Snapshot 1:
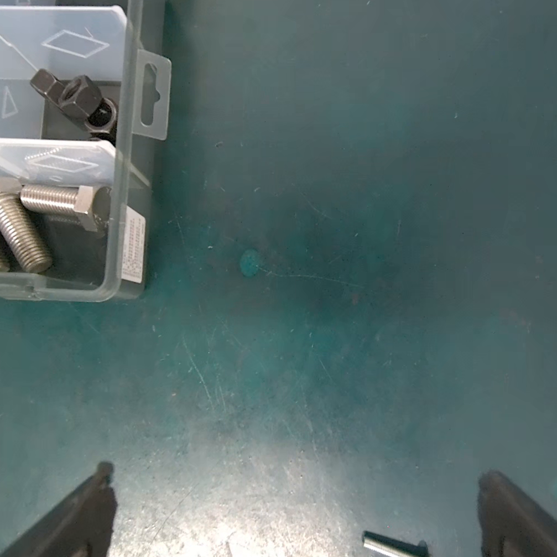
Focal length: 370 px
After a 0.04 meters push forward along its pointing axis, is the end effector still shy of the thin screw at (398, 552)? Yes
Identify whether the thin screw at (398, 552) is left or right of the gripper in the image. Right
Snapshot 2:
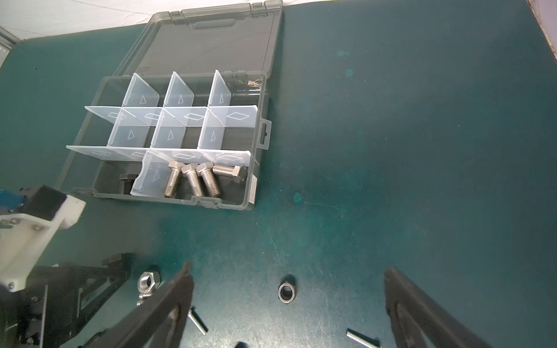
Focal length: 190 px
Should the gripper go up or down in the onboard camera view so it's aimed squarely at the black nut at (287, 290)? Down
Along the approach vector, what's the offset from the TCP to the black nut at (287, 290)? 0.095 meters
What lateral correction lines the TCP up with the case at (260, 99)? 0.035 meters left
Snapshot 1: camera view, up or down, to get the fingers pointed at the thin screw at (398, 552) Down
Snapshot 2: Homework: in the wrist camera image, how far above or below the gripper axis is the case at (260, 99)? 0.043 meters up
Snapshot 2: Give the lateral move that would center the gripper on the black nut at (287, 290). 0.004 meters right
